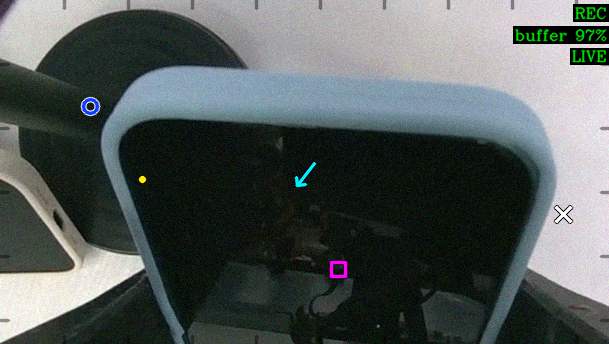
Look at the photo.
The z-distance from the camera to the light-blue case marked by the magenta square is 106 millimetres.
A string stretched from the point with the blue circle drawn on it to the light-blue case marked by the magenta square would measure 124 millimetres.
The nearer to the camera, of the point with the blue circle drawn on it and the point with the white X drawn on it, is the point with the blue circle drawn on it.
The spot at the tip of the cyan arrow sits 94 millimetres from the camera.
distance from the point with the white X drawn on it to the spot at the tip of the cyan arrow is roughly 182 millimetres
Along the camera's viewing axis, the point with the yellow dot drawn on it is 95 millimetres out.
